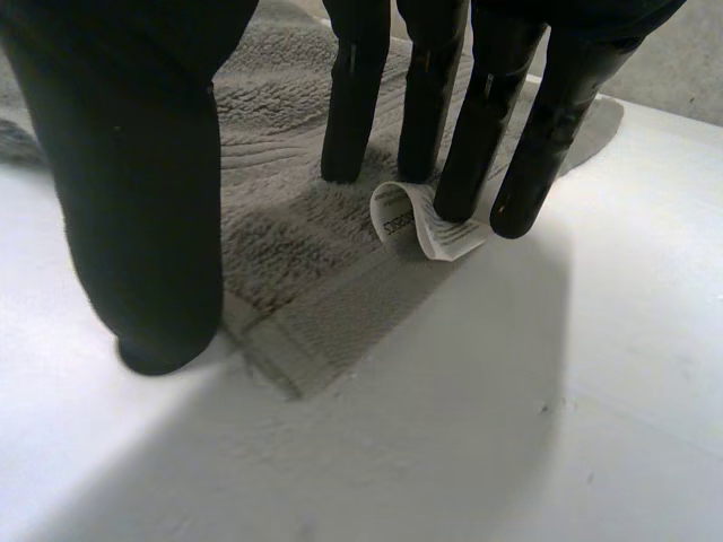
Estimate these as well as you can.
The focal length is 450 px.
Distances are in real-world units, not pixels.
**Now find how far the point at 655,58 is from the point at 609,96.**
0.056 m

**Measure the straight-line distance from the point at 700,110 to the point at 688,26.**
0.090 m

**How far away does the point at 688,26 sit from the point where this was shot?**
0.467 m

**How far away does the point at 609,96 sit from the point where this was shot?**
0.520 m

